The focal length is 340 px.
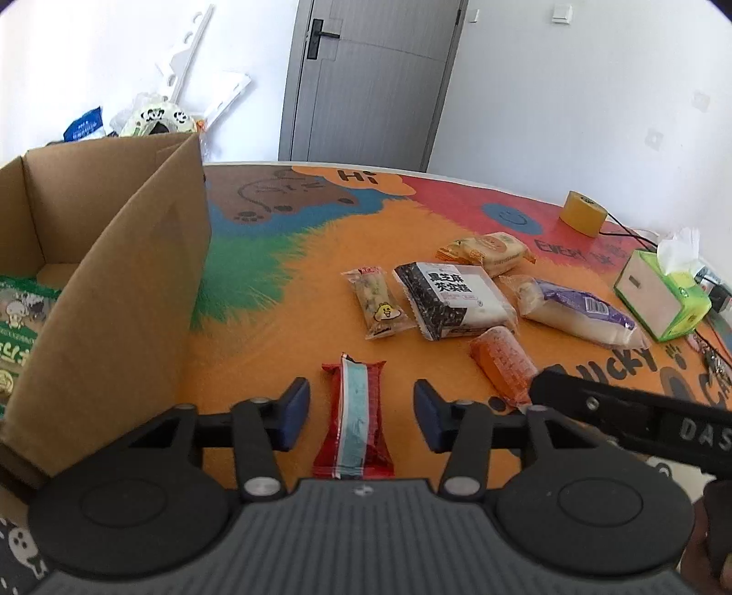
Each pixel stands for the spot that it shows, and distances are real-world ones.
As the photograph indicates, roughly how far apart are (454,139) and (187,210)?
1.734 m

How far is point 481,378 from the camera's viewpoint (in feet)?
0.646

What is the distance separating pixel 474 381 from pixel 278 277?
0.493 feet

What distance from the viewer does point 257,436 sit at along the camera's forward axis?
0.079 metres

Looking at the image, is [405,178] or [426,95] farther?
[426,95]

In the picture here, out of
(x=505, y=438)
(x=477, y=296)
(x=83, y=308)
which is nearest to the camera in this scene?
(x=83, y=308)

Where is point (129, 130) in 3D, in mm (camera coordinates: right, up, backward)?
(-1020, 768, -1076)

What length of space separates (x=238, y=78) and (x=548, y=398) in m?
1.756

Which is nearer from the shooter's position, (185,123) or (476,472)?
(476,472)

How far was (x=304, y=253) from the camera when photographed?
0.268 meters

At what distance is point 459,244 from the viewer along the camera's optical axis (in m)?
0.278

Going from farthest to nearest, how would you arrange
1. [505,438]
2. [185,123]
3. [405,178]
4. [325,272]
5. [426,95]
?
[426,95] > [185,123] > [405,178] > [325,272] > [505,438]

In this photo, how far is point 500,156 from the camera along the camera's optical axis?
1.238 metres

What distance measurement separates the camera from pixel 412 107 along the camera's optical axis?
1.654 metres

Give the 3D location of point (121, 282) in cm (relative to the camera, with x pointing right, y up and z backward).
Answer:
(-7.5, 0.8, -8.7)

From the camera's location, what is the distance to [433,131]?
174.3 cm

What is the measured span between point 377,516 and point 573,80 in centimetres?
128.0

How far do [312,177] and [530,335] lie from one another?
0.315m

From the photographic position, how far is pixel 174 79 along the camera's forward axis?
1.184 m

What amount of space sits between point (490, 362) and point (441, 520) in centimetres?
15.6

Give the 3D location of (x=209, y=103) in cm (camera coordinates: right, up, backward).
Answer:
(-77.4, 102.5, -137.0)

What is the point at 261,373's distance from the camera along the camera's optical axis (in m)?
0.174

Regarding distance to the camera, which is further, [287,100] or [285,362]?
[287,100]
